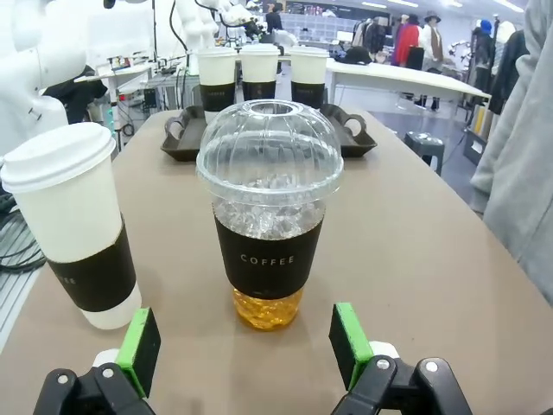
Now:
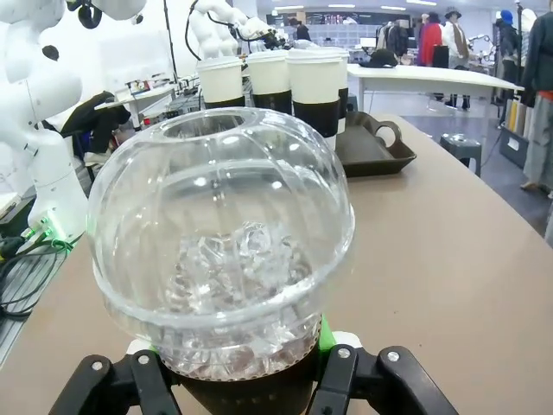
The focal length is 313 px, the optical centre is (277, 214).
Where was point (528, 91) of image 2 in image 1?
[497, 99]
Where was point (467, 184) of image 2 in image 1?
[422, 173]
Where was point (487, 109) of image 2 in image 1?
[454, 111]
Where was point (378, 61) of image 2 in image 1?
[353, 58]
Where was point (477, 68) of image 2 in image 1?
[450, 72]
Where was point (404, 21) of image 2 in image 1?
[384, 19]
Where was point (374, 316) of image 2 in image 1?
[339, 253]
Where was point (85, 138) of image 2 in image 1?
hidden
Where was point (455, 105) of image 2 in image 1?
[424, 105]
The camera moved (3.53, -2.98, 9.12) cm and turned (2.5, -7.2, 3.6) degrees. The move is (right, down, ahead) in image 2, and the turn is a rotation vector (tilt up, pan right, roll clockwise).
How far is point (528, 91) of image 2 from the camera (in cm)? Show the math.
Same point in image 1: (497, 99)
Lens distortion: too large to triangulate
Estimated depth ≈ 179.6 cm
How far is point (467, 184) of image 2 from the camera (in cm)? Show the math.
Same point in image 1: (422, 173)
Lens distortion: too large to triangulate
Estimated depth ≈ 40.1 cm
